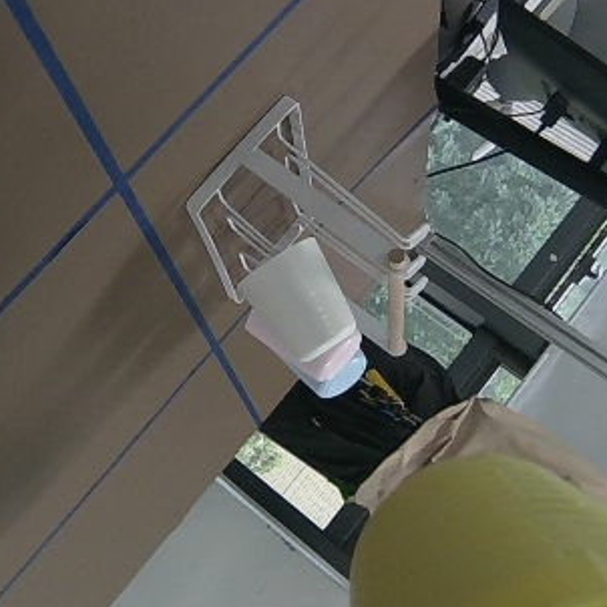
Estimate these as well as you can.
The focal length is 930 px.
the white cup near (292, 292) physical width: 6.6 cm
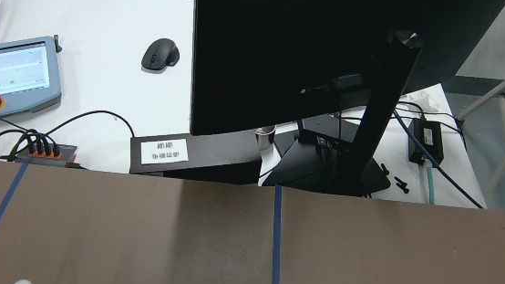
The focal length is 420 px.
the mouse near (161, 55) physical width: 9.1 cm
